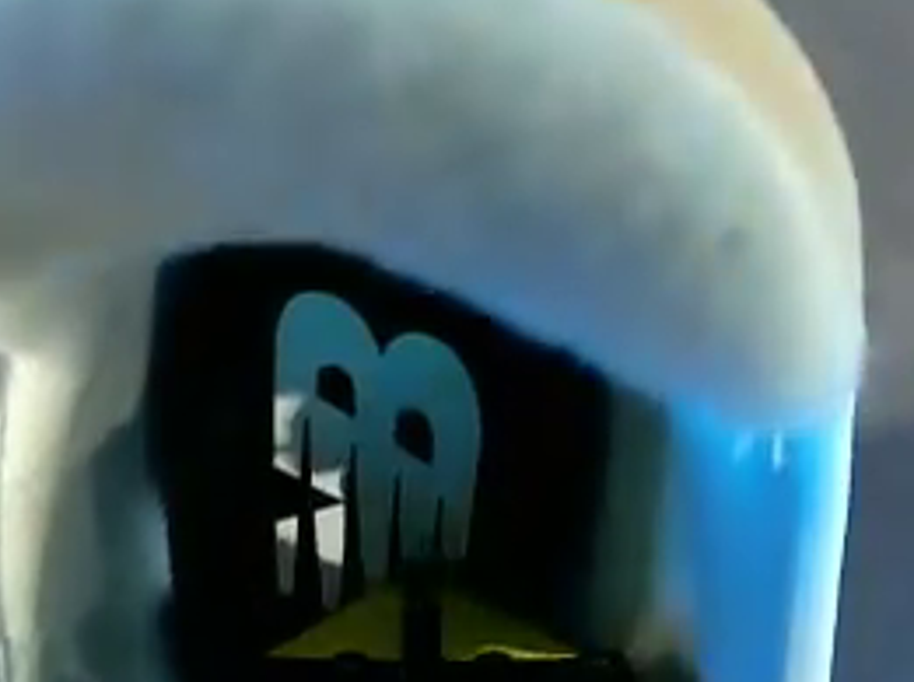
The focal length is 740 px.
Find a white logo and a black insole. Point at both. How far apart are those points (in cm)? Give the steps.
White logo: pixel (414, 491), depth ≈ 10.2 cm
Black insole: pixel (211, 386), depth ≈ 10.1 cm
Offset across the image ≈ 3.2 cm
Depth offset = 10.2 - 10.1 = 0.1 cm
Distance = √(offset across the image² + depth offset²) = √(3.2² + 0.1²) = 3.2 cm
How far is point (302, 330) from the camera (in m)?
0.101
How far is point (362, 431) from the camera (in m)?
0.102
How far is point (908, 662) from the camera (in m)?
0.140
